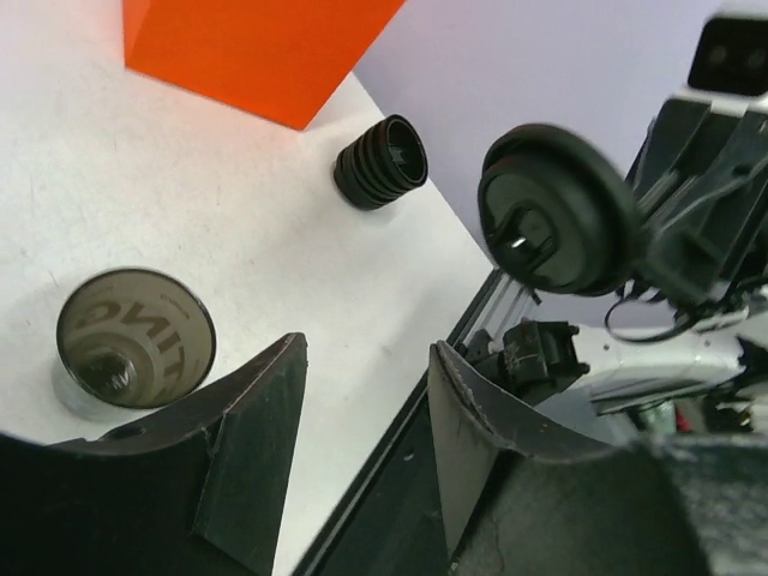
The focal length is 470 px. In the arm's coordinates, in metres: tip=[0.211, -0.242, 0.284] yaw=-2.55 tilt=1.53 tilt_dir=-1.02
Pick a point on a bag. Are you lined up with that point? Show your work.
Bag: pixel (252, 48)
Spot straight below the gripper: (119, 492)
Offset right in the picture ≈ -0.031 m (measured in the arm's xy plane; from this camera angle, the point appears right of the landing spot)
Offset up in the picture ≈ 0.404 m
Picture right, in the arm's axes = (cos(yaw), sin(yaw)) = (cos(-2.55), sin(-2.55)) = (-0.830, -0.558)
Picture up, in the arm's axes = (-sin(yaw), cos(yaw)) = (0.558, -0.830)
Move = offset right × picture right + offset up × picture up = -0.031 × (-0.830, -0.558) + 0.404 × (0.558, -0.830) = (0.251, -0.318) m
New position = tip + move = (0.211, -0.242) + (0.251, -0.318) = (0.462, -0.560) m
Distance to move = √(0.251² + (-0.318)²) = 0.405 m
Lined up (within 0.02 m)? 0.405 ≥ 0.02, so no
